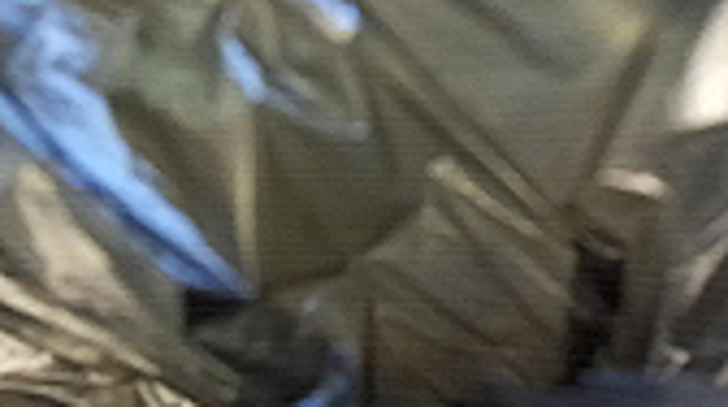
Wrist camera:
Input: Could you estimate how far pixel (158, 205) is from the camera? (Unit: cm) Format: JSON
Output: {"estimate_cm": 14.2}
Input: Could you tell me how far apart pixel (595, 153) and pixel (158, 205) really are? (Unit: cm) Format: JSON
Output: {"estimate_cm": 15.9}
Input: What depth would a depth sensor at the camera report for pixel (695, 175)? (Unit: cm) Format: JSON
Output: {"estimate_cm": 13.3}
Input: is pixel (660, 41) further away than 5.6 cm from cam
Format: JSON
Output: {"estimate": true}
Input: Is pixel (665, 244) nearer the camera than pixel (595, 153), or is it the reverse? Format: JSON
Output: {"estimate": "pixel (665, 244)"}
